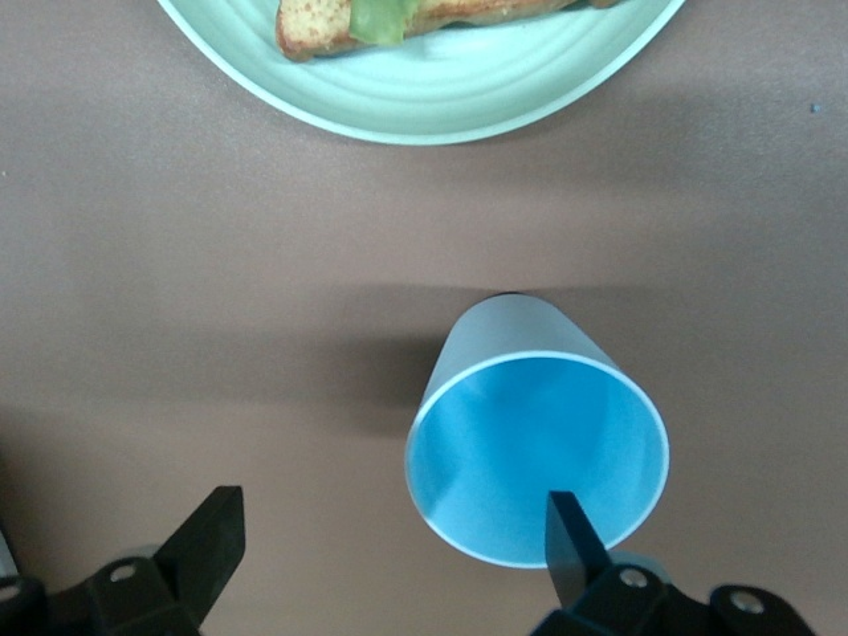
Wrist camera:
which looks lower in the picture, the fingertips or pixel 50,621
pixel 50,621
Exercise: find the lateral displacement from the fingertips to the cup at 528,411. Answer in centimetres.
5.5 cm to the right
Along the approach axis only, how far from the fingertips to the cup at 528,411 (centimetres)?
~7.1 cm
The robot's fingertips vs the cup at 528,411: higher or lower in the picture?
lower
